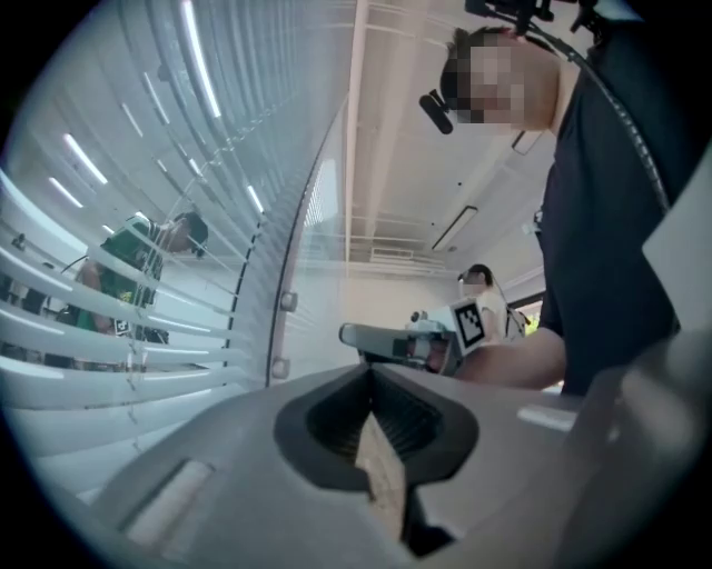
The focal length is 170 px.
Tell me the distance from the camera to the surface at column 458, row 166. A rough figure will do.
~6 ft

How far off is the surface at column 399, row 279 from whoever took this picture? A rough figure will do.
~13 ft

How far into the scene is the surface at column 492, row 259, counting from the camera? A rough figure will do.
~10 ft

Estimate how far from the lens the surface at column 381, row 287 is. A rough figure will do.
~13 ft

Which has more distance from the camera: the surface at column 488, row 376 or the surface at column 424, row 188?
The surface at column 424, row 188

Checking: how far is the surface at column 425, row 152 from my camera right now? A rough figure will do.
~6 ft

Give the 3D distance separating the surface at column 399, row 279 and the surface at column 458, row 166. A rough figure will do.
~9 ft

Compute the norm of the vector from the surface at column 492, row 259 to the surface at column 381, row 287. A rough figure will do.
~9 ft

